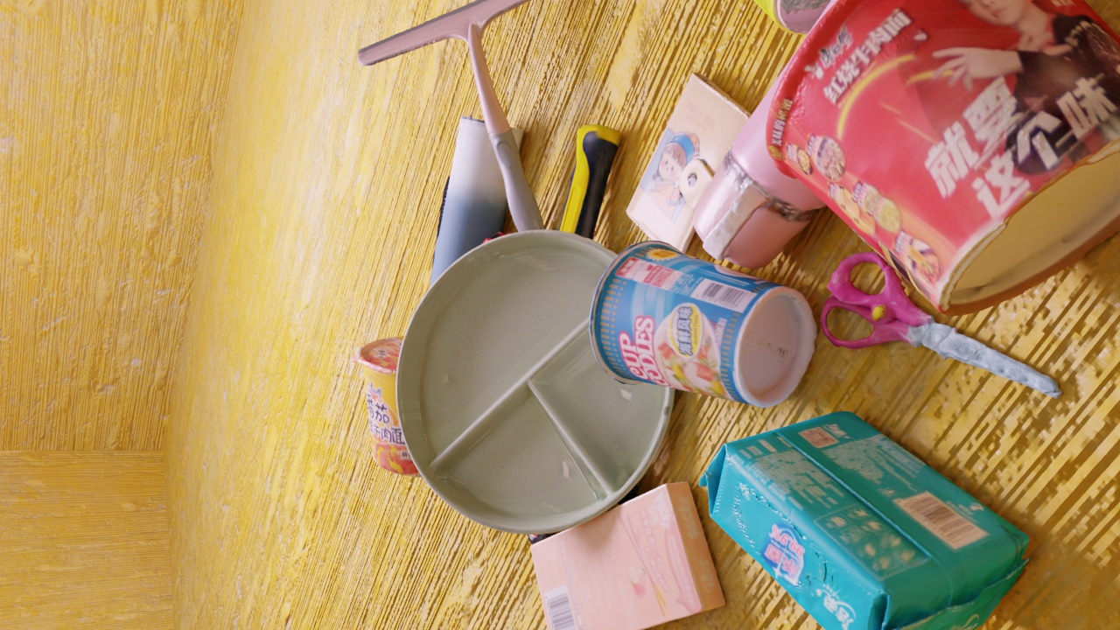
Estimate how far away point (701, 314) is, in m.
0.443
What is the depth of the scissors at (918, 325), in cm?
40.6
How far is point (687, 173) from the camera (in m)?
0.554
